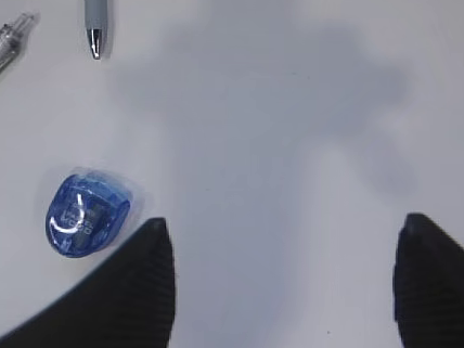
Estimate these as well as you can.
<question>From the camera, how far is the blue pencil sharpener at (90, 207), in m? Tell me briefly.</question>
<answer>Measured from the camera, the blue pencil sharpener at (90, 207) is 0.283 metres away.</answer>
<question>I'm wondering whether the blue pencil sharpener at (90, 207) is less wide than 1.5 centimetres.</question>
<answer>No</answer>
